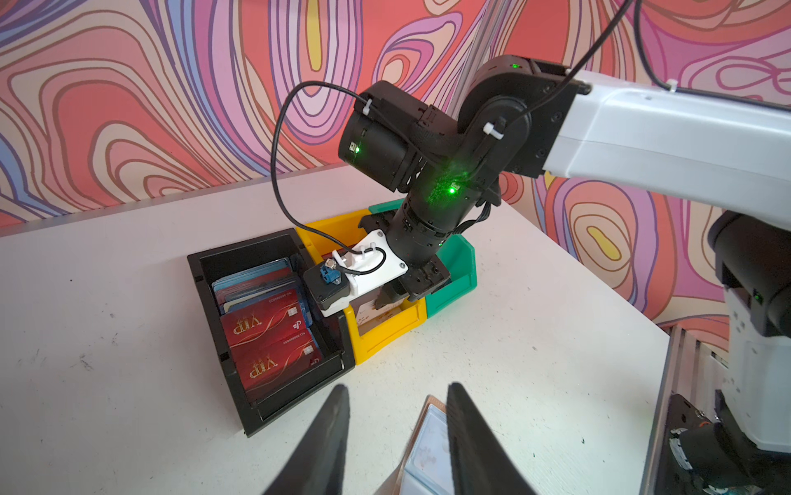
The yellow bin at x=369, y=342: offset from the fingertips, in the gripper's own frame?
3.4 cm left; 16.5 cm down; 18.8 cm forward.
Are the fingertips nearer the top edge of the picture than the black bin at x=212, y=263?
No.
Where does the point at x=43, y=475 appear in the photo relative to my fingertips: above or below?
Below.
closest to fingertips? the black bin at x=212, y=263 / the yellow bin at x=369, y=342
The yellow bin.
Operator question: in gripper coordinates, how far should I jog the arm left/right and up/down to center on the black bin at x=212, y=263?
21.8 cm left; 7.9 cm down.
